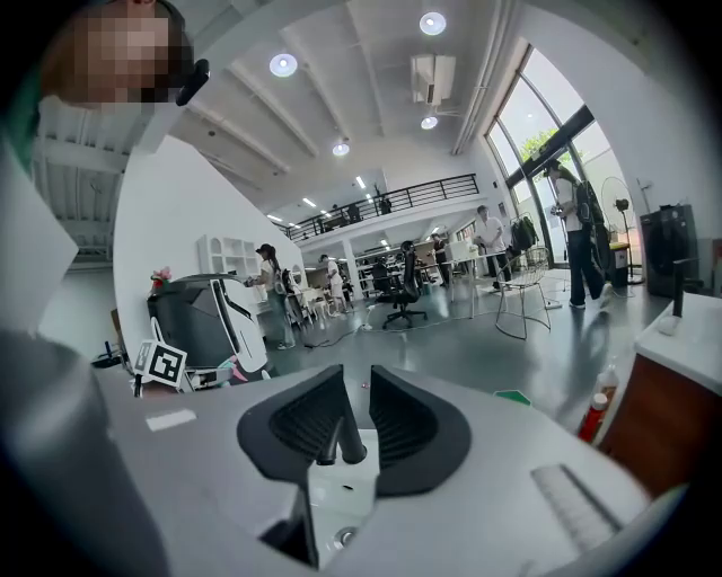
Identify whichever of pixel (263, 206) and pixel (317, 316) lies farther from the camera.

pixel (263, 206)

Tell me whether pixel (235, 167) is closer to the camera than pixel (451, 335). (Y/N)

N

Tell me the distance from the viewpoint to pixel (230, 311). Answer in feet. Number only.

3.5

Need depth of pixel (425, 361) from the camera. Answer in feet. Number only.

4.1

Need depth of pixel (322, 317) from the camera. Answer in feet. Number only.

13.0

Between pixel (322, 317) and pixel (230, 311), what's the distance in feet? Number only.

9.7

